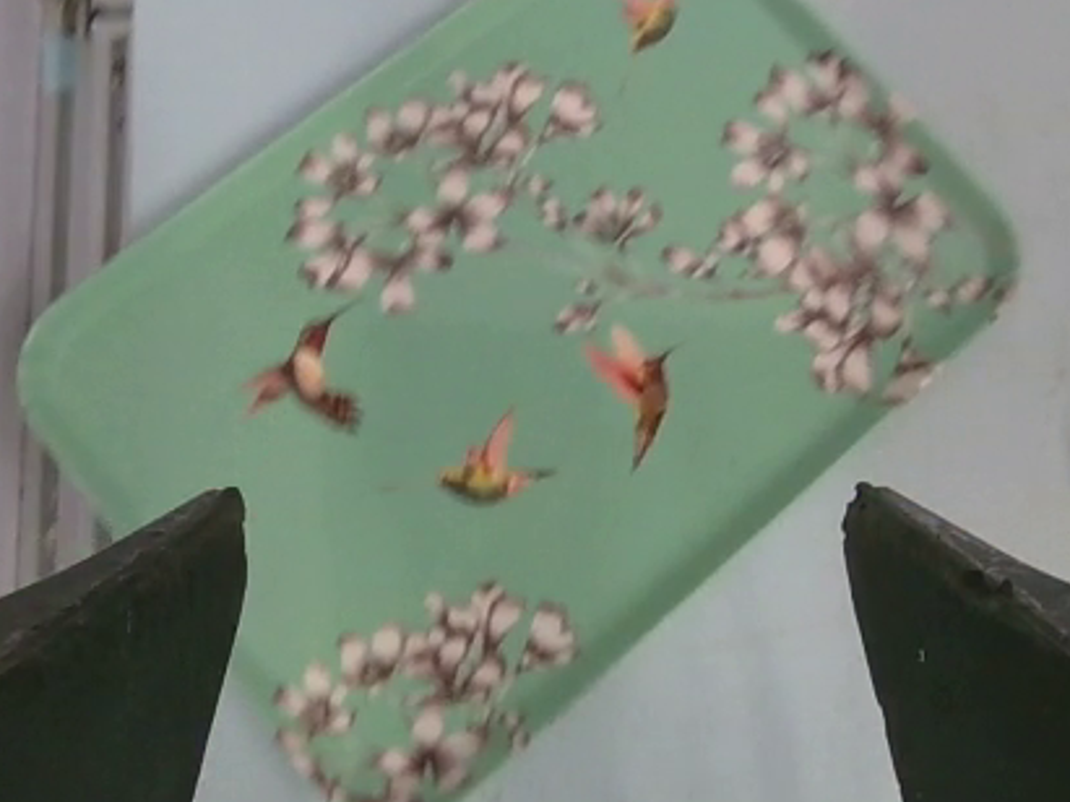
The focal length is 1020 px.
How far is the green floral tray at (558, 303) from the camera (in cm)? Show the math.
True span ~ 30.7 cm
Opposite edges: (342, 96), (707, 571)
Span in the image = sqrt((707 - 342)**2 + (571 - 96)**2) = 599 px
Distance = focal length * true span / span in the image = 1020 * 30.7 / 599 = 52.3 cm
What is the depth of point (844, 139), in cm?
55.1
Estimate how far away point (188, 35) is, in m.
0.540
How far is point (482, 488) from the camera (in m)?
0.499
